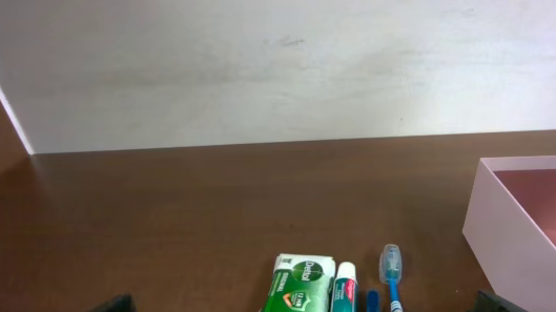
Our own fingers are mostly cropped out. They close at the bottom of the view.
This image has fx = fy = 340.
does the blue-and-white plastic toothbrush fall within 120mm of gripper tips
a. Yes
b. No
b
